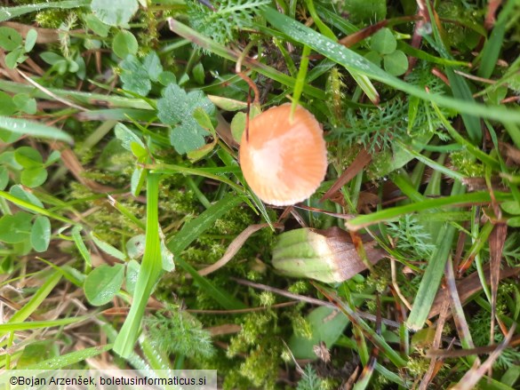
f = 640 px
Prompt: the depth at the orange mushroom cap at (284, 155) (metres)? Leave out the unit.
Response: 0.154

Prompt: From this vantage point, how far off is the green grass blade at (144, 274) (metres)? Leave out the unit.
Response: 0.171

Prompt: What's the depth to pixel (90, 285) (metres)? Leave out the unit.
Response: 0.189

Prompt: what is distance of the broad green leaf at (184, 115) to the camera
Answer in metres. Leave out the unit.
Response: 0.178

